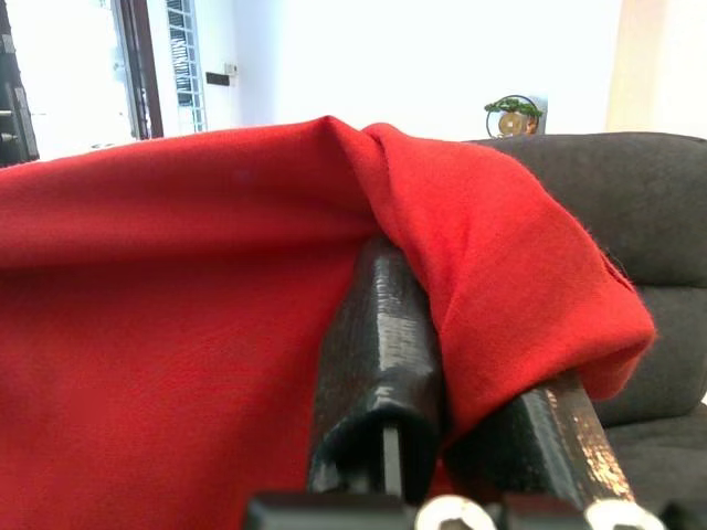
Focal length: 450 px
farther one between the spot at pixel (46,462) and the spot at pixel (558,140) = spot at pixel (558,140)
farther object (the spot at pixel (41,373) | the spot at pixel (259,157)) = spot at pixel (41,373)
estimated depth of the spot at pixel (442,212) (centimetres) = 6
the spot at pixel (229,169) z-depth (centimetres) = 8
